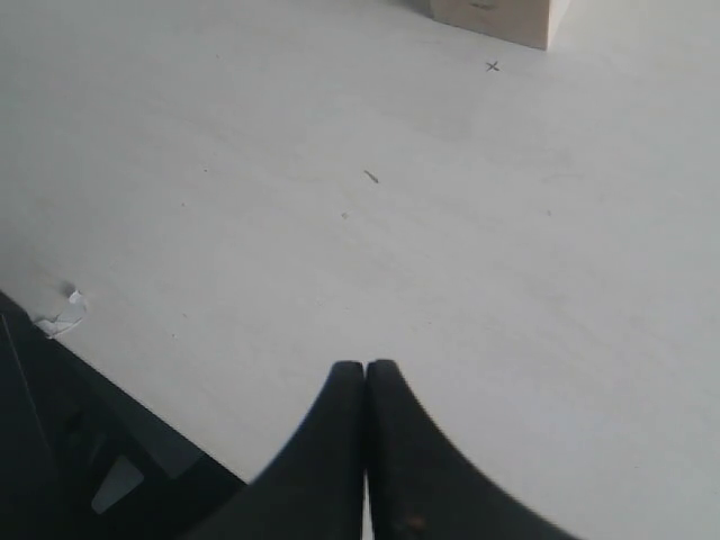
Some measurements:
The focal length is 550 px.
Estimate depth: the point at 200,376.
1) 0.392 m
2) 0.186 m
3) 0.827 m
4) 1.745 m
1) 0.392 m
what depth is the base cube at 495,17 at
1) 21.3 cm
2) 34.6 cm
2) 34.6 cm
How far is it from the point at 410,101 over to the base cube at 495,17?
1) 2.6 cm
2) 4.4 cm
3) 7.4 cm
3) 7.4 cm
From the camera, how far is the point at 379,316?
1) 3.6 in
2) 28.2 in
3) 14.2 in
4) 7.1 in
3) 14.2 in
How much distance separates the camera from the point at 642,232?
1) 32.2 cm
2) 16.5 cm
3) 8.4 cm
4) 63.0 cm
1) 32.2 cm
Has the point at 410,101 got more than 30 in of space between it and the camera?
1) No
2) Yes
1) No
